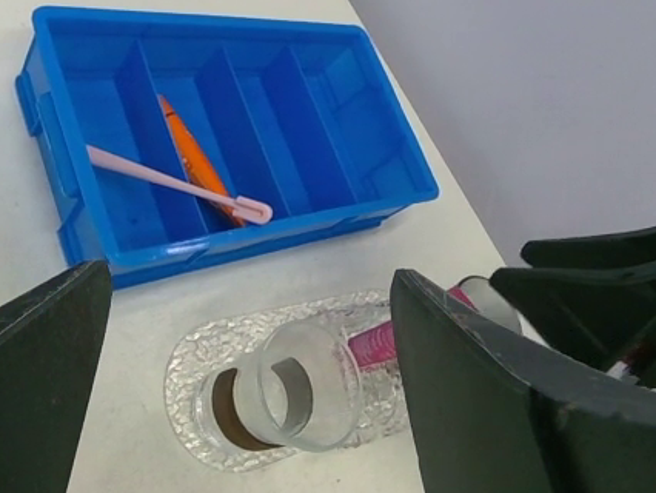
Tell me how far into the scene pixel 100,490 sits, measured from the camera. I need it in mm. Return JSON.
Answer:
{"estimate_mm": 397}
Tell me how far into the scene pixel 8,122 sits, measured from the camera. I need it in mm. Return JSON.
Answer:
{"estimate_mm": 442}
Tell me how far into the scene pixel 51,68 sits, measured from the camera. I need it in mm. Return JSON.
Answer:
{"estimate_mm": 387}
Tell me how far into the scene pixel 552,148 sits, measured from the camera. I need it in mm. Return JSON.
Answer:
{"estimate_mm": 735}
Tell me how far into the scene pixel 508,338 sits, measured from the camera. I need it in mm. Return JSON.
Answer:
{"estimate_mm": 102}
Tell me how far into the scene pixel 265,224 sits, measured from the camera. I need it in mm. Return JSON.
Answer:
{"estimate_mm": 449}
Camera-to-pixel 475,453 range, in mm? Return JSON.
Answer:
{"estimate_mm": 92}
